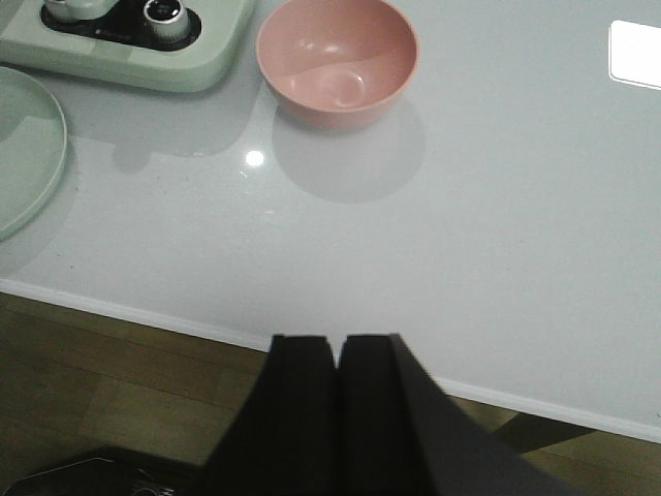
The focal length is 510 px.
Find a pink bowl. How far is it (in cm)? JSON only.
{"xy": [338, 59], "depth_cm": 46.0}
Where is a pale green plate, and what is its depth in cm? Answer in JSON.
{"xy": [33, 126], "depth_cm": 43.6}
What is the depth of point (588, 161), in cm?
44.7
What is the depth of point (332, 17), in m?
0.46
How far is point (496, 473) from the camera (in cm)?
6.7
